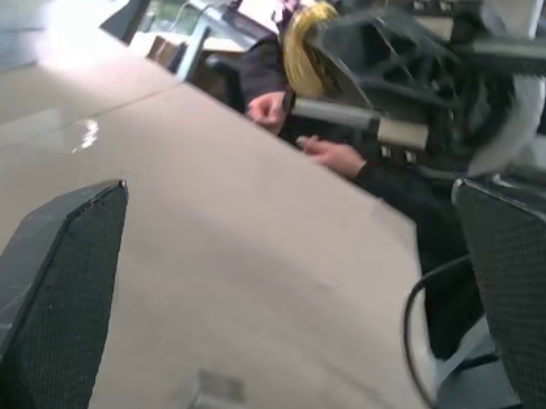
Camera-to-point column 344, row 301 range, in millimetres? Number only.
451
Point column 512, row 50 vs point column 359, row 199: is the first one nearer the camera?
Yes.
How far from the camera would you say point column 116, row 115 is, in millimetres? Number only.
530
Calculate the distance from point column 512, row 50 to point column 344, row 301. (in millimetres) Number only.
323
Range to point column 532, row 90, in millimetres? Number only.
168
Report the depth value at point column 231, row 293. (in millimetres) Number only.
378
